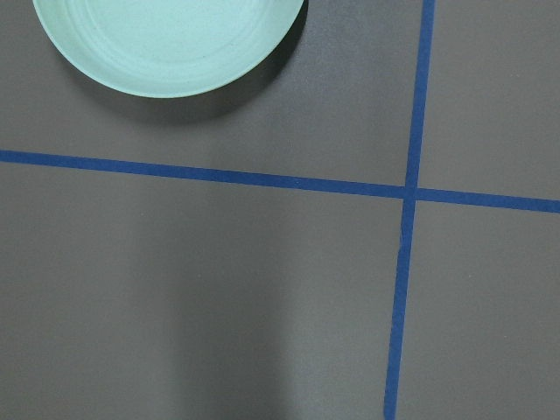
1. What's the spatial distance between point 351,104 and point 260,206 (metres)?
Roughly 0.108 m.
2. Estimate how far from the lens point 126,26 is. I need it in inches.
The camera is 12.7 in from point 126,26.
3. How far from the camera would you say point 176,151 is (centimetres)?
It's 32.7 cm away.
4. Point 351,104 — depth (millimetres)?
Approximately 320 mm.
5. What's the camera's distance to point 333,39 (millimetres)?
The depth is 320 mm.
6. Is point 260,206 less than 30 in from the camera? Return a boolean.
true
